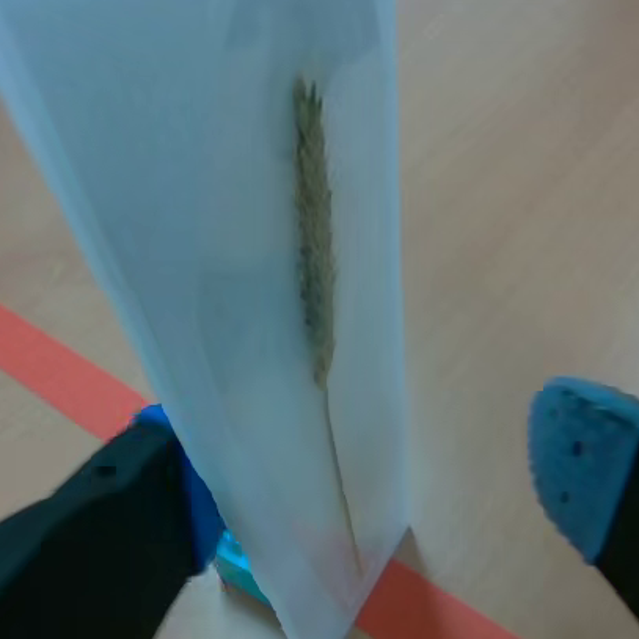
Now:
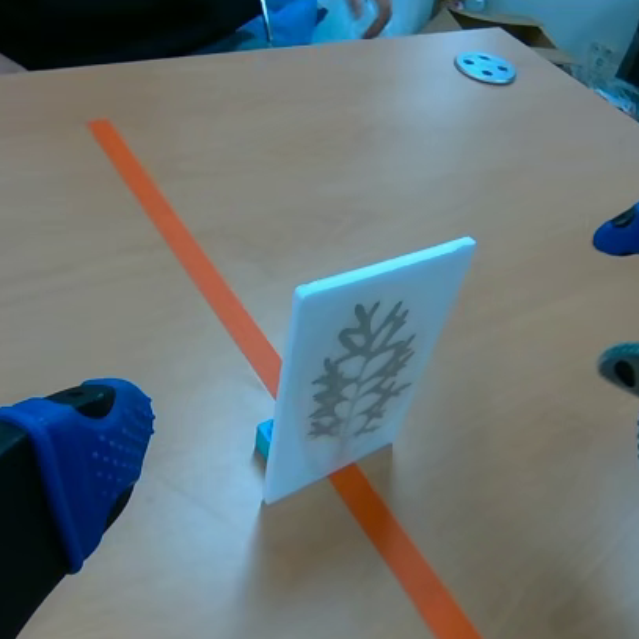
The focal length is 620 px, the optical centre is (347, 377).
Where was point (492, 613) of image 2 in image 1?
out of view
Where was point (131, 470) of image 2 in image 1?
on the gripper
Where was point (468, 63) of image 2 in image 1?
out of view
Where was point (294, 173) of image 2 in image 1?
hidden
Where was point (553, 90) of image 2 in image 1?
out of view
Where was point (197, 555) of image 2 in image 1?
out of view
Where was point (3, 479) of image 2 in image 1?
on the gripper
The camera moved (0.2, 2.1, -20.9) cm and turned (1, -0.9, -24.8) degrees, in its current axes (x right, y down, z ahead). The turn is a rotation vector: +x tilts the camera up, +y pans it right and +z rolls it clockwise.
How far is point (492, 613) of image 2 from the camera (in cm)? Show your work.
Same point in image 1: out of view, so can't triangulate
Estimated depth ≈ 31.6 cm
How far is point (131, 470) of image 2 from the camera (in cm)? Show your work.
Same point in image 1: it moves with the camera, so can't triangulate
Estimated depth ≈ 10.6 cm
